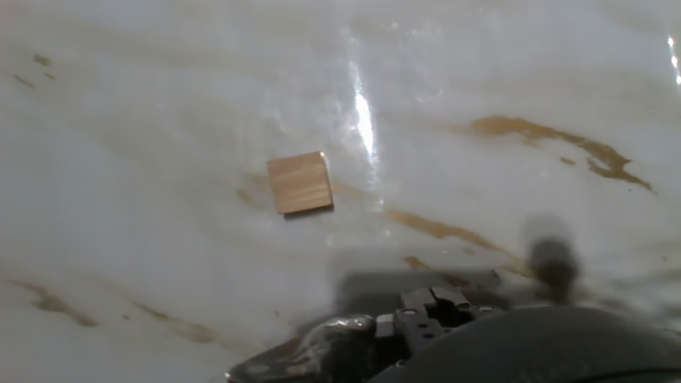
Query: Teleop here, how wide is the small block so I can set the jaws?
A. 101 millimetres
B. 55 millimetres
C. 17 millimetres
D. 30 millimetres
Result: D
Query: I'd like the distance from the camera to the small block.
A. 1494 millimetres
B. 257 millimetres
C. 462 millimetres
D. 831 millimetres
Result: B
